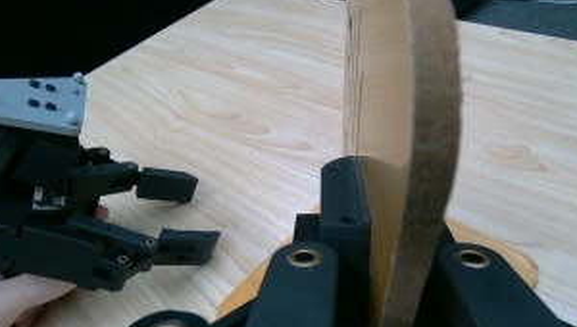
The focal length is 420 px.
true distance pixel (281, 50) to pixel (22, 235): 32.8 cm
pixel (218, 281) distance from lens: 27.2 cm
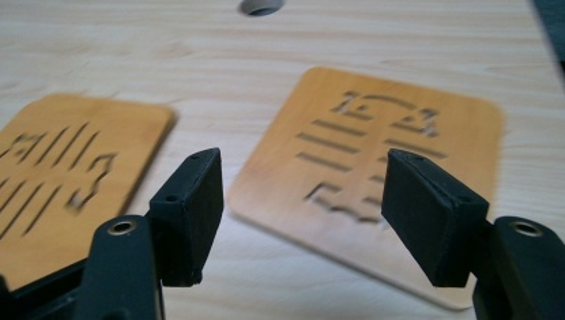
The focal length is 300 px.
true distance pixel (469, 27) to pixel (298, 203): 22.1 cm
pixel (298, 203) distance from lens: 17.5 cm
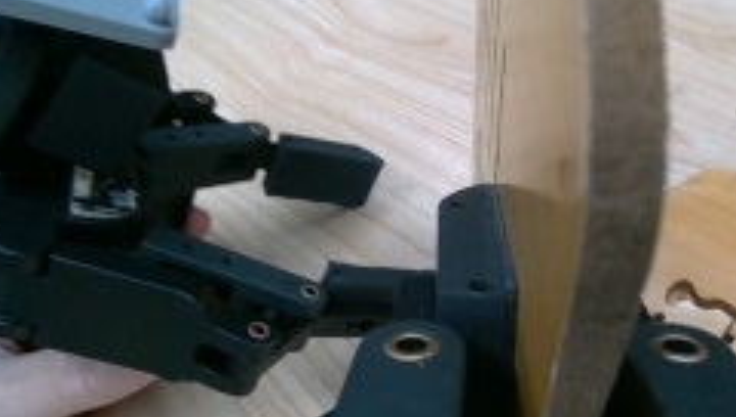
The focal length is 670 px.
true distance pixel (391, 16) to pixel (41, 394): 24.1 cm
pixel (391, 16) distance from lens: 34.9 cm
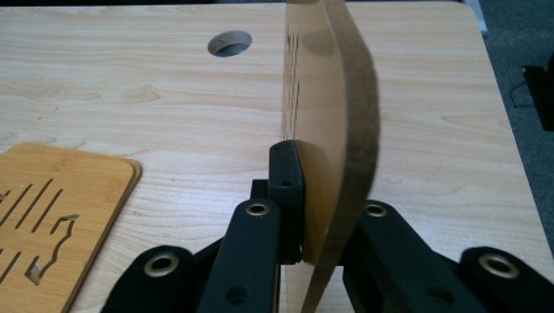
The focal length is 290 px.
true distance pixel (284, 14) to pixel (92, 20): 26.8 cm
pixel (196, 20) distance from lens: 35.0 cm
